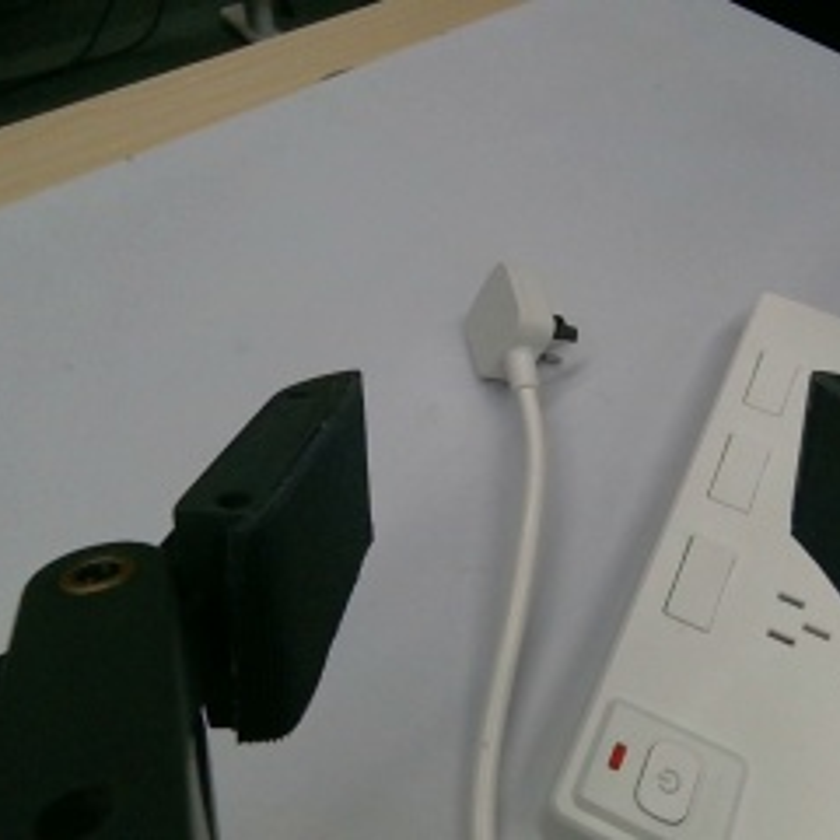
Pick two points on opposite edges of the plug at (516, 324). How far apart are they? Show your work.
Real size ≈ 3.8 cm
Edge pixels: (475, 365), (545, 296)
Size in the image = √((545 - 475)² + (365 - 296)²) = 98 px
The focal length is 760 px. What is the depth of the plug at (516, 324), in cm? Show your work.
Depth = focal length · real size / size in the image = 760 · 3.8 / 98 = 29.5 cm
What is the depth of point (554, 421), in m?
0.288
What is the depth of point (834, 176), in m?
0.407
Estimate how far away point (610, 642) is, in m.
0.215
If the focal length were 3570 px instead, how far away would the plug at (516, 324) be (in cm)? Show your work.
Depth = focal length · real size / size in the image = 3570 · 3.8 / 98 = 138.4 cm
